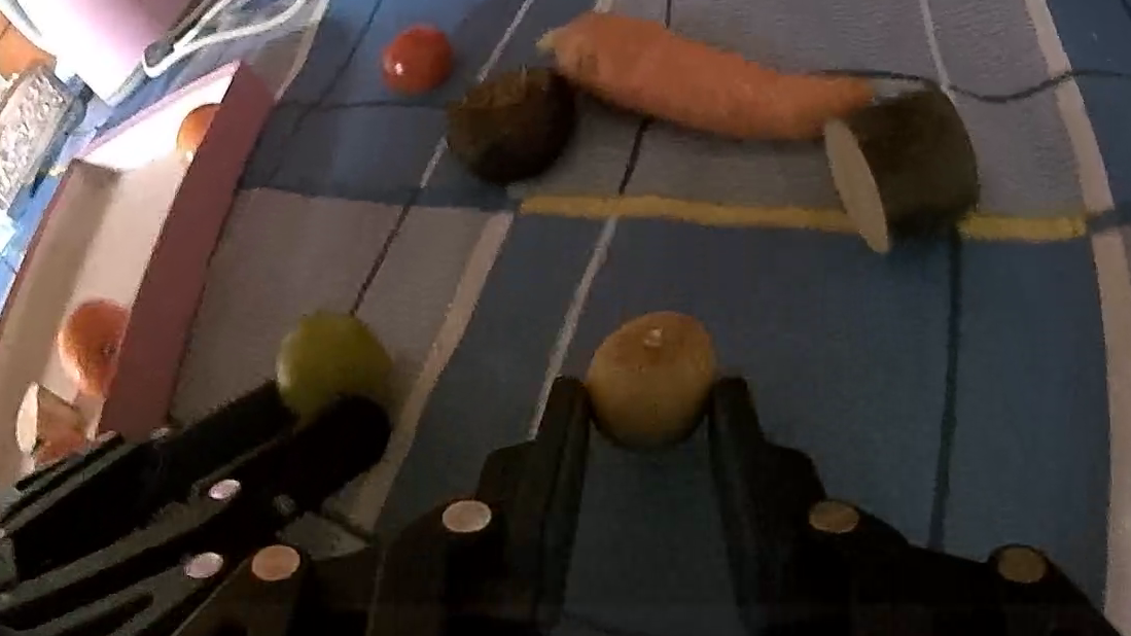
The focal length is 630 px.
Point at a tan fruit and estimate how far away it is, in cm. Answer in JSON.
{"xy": [649, 377], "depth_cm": 11.4}
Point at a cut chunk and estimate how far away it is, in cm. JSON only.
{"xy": [910, 170], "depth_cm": 12.8}
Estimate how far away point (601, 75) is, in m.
0.19
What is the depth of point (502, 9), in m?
0.27
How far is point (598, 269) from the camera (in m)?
0.17
